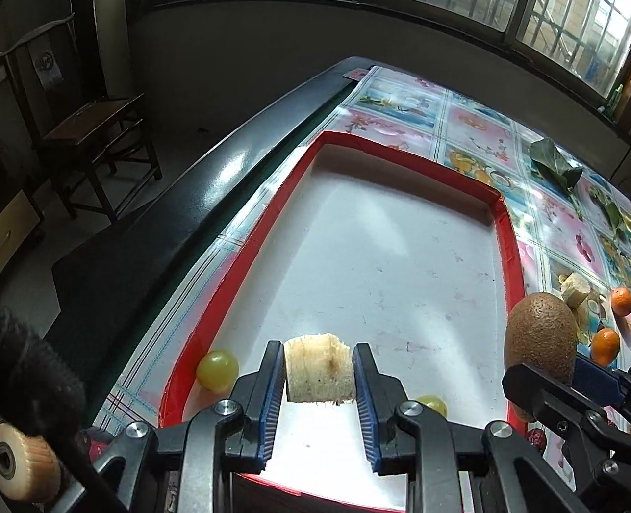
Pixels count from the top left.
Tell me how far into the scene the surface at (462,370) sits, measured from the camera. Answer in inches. 6.9 inches
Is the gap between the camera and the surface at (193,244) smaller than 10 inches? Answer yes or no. yes
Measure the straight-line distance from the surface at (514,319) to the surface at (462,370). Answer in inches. 2.9 inches
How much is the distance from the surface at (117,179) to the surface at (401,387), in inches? 66.9 inches
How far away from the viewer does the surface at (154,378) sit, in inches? 6.1 inches
